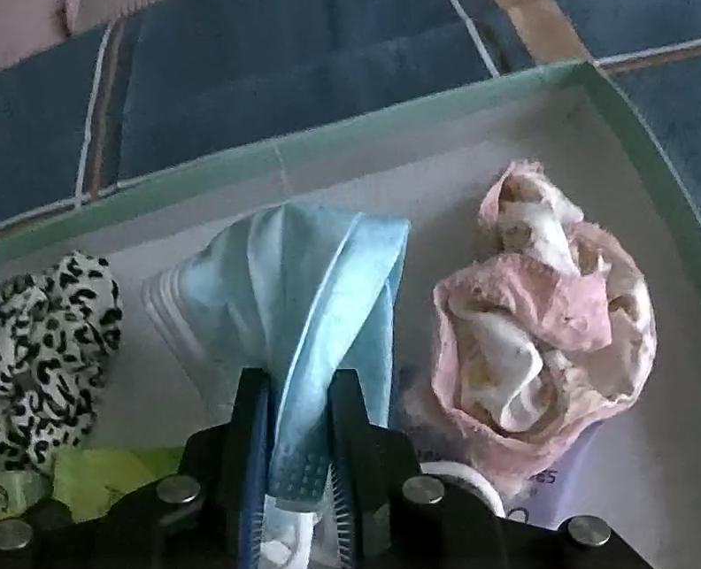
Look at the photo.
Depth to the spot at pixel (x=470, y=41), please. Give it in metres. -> 0.225
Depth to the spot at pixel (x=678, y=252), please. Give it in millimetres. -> 156
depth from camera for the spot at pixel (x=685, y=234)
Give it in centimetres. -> 15.2
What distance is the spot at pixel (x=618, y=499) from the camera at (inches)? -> 5.6
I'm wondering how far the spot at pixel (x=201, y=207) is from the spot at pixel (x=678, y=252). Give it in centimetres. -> 17.3
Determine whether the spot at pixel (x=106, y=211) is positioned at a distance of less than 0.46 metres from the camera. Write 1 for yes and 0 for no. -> 1
